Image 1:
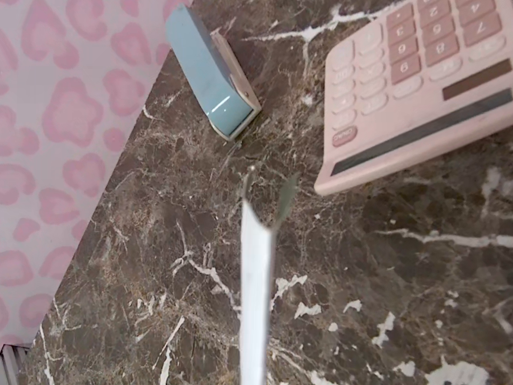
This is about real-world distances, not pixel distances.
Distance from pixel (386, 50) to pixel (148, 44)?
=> 44.0 cm
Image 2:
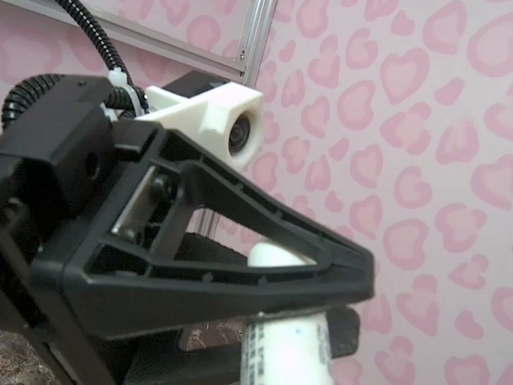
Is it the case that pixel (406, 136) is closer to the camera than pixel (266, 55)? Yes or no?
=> yes
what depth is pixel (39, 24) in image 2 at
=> 56.3 cm
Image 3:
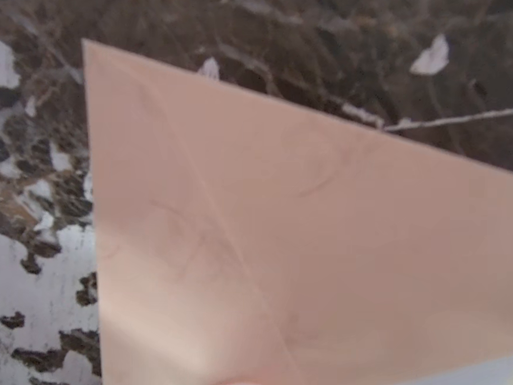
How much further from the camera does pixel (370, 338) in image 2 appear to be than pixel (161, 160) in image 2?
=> 50.1 cm
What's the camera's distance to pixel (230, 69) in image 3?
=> 10.0 cm
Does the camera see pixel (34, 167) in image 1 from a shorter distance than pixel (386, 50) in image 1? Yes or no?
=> no
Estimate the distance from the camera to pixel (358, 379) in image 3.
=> 12.1 cm
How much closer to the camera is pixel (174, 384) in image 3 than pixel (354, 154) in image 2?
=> 54.7 cm
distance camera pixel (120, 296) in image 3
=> 12.0 cm
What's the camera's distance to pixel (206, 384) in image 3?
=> 12.4 cm
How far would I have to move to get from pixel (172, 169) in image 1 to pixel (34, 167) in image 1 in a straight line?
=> 25.3 cm
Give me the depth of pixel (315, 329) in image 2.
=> 10.6 cm
